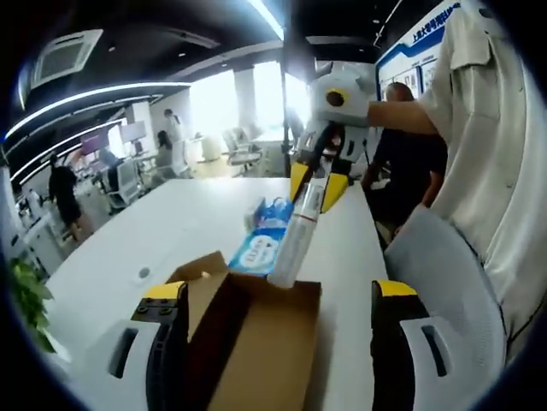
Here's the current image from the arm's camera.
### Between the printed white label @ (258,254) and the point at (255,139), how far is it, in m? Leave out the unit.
2.208

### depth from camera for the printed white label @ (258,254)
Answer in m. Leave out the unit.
0.380

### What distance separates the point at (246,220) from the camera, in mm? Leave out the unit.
498

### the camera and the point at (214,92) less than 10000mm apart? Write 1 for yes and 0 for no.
1

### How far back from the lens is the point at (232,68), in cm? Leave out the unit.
387.1

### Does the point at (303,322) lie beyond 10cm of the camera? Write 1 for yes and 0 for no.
1

